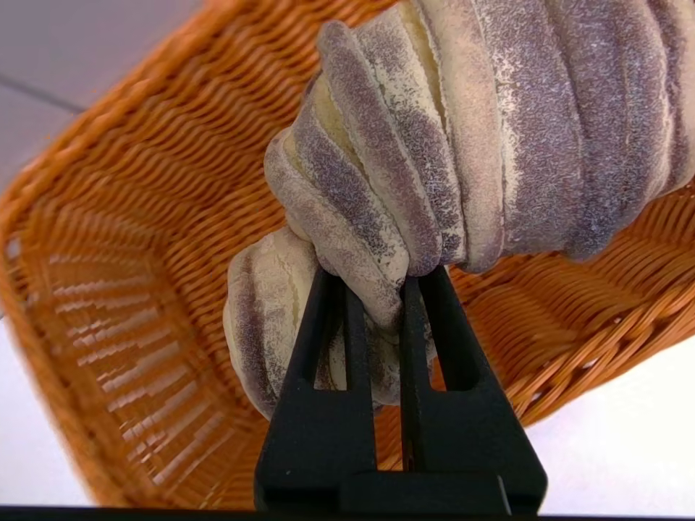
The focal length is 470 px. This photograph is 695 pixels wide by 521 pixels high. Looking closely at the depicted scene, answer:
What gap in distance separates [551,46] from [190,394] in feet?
0.76

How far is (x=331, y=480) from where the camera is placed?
65 mm

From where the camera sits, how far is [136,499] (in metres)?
0.20

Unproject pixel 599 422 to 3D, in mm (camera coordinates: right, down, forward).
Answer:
(121, 78, 228)

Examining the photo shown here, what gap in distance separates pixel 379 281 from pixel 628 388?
0.19 metres

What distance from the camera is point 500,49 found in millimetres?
86

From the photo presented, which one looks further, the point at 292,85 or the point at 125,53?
the point at 292,85

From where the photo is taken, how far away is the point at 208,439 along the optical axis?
23.9 cm

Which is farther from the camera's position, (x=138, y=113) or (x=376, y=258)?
(x=138, y=113)

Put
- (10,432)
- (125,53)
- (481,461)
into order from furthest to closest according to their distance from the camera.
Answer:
(10,432) → (125,53) → (481,461)

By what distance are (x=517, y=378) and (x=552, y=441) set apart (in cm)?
9.3

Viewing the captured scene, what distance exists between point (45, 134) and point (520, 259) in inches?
9.11

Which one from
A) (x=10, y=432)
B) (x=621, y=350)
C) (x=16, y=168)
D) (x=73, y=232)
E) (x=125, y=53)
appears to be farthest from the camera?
(x=10, y=432)

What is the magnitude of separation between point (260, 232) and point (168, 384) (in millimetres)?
95

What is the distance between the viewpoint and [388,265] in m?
0.10

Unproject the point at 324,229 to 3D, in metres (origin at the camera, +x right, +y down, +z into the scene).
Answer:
(-0.005, -0.007, 0.099)

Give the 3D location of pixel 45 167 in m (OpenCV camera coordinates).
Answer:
(-0.141, -0.043, 0.213)

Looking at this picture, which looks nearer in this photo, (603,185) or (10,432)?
(603,185)

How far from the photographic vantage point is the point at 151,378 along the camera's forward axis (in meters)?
0.24

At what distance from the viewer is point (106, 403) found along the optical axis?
0.713 ft

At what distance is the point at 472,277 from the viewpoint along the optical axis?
9.47 inches

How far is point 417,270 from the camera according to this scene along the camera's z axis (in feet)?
0.34

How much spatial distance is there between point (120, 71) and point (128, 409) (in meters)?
0.16
